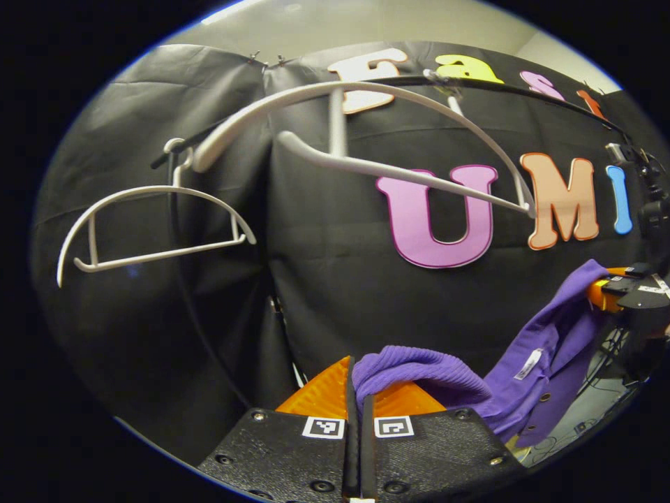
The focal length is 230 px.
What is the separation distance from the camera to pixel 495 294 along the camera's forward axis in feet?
1.521

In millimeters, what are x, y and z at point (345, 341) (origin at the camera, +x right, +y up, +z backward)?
(23, -292, -588)

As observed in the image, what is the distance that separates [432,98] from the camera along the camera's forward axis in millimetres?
440

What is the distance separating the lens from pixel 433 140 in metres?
0.464

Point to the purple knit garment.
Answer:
(528, 362)

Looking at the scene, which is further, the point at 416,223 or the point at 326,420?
the point at 416,223

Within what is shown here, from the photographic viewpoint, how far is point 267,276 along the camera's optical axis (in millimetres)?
586

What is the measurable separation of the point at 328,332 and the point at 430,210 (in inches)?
18.53

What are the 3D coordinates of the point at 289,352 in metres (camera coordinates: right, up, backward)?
(-0.138, -0.329, -0.580)

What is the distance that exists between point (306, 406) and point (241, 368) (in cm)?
47.0

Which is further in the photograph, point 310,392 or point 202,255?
point 202,255

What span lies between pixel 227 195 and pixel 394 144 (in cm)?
44.2

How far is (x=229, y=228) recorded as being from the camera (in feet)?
1.624

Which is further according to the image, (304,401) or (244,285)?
(244,285)

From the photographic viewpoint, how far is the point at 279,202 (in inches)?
24.03

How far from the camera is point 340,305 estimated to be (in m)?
0.589

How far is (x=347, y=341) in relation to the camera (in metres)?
0.587

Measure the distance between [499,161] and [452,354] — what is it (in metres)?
0.619

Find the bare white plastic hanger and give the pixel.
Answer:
(361,126)
